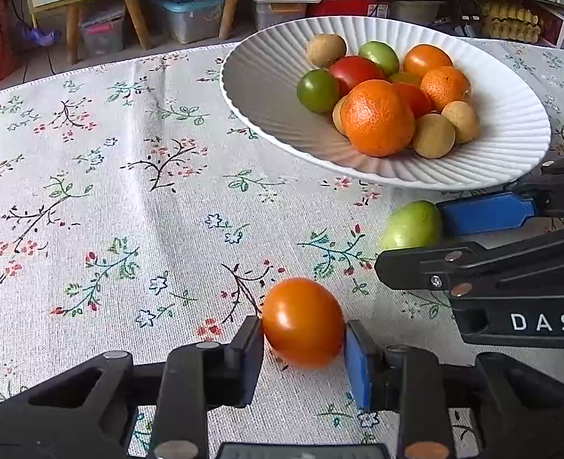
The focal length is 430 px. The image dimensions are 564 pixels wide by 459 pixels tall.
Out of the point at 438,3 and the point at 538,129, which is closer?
the point at 538,129

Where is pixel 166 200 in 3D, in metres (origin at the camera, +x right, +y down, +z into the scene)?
(-0.062, -0.016, 0.220)

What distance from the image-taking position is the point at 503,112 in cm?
24.4

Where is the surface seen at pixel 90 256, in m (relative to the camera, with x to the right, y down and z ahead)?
(-0.095, 0.013, 0.196)

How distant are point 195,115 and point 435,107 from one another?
158 millimetres

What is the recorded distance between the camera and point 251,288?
0.617ft

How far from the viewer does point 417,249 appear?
16.4 cm

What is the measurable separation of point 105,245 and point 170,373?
127mm

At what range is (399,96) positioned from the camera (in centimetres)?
20.5

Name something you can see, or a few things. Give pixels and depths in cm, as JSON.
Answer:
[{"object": "plate", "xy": [515, 136], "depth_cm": 22.2}, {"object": "orange tomato", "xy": [303, 322], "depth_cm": 14.6}, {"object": "tablecloth", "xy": [87, 210], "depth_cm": 21.6}, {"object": "table", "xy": [58, 204], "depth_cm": 21.9}]

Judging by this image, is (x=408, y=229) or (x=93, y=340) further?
(x=408, y=229)

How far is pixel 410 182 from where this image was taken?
0.175 m

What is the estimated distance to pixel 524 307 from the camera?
100mm

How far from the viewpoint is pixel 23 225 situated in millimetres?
207

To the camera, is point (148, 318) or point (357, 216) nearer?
point (148, 318)

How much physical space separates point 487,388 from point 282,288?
8.9cm

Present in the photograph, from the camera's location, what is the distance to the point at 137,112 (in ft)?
0.903

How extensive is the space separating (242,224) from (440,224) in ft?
0.318
